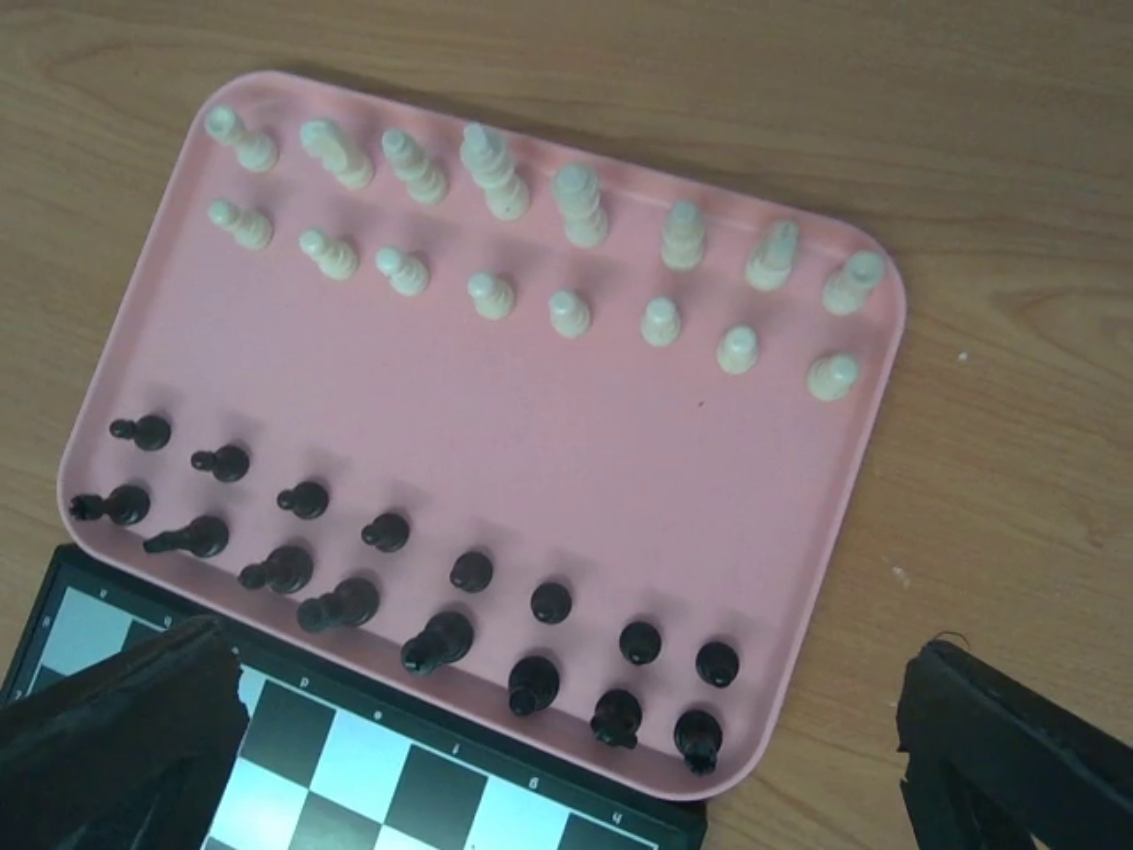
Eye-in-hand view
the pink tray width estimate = 30.7 cm
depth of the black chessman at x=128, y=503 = 28.9 cm
